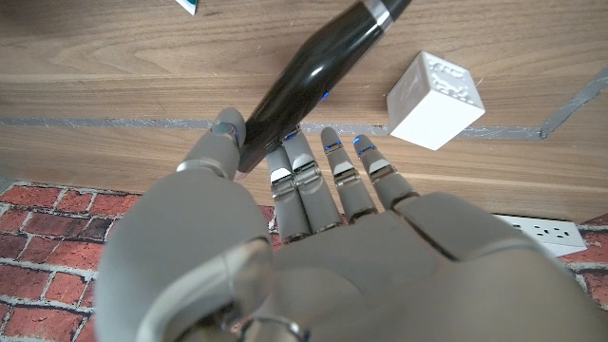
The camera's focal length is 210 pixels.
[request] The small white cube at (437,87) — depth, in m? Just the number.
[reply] 0.178
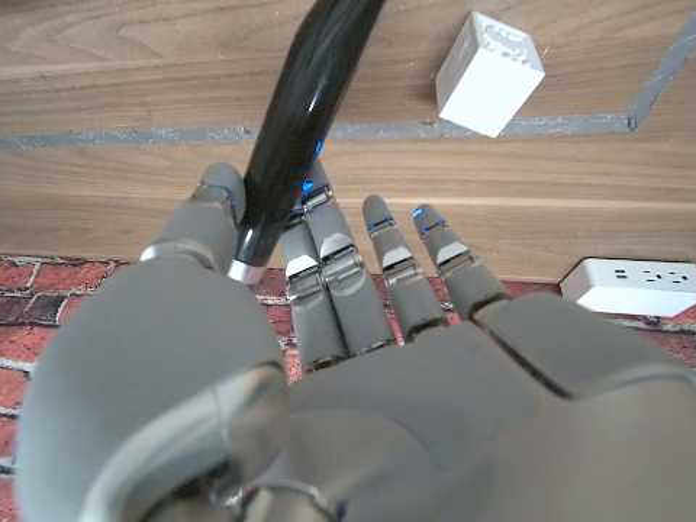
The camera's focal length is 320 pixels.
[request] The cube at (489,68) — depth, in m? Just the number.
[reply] 0.242
